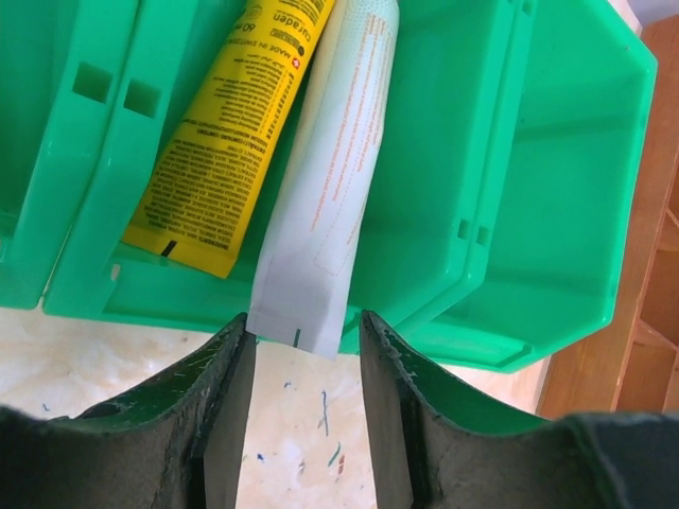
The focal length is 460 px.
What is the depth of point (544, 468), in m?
0.037
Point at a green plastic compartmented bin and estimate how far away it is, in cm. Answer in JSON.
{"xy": [460, 53], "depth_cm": 17.3}
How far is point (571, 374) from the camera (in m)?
0.332
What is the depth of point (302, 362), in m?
0.223
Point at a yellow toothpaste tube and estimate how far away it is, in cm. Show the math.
Pixel: (195, 207)
Opposite edges: (189, 106), (277, 139)
Apparent size = √((277 − 189)² + (139 − 106)²) = 94 px
Actual size ≈ 3.2 cm
Distance from the camera = focal length × actual size ÷ apparent size = 460 × 3.2 ÷ 94 = 15.7 cm
